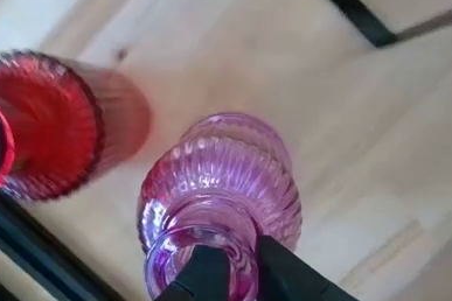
Distance the end effector must still advance to come level with the red ribbed vase at [9, 124] in cm? 1.1 centimeters
Please say if the red ribbed vase at [9, 124] is on the left or right of the tool. left
